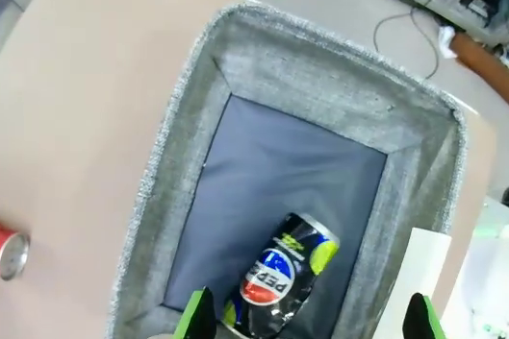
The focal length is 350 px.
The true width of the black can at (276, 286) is 5.1 centimetres.
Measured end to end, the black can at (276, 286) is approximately 11.2 centimetres.
